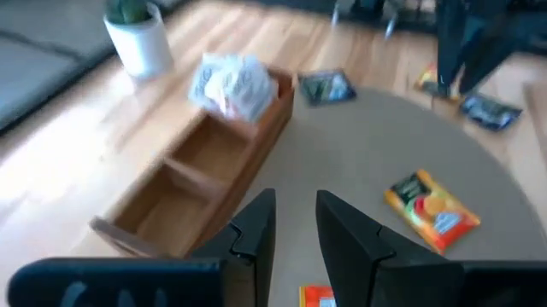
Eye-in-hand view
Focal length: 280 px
The wooden box at pixel column 173, row 211 sideways from the fingers: how far?
Left 11 centimeters
What advance is still needed to bring the fingertips level with the wooden box at pixel column 173, row 211?
14 centimeters
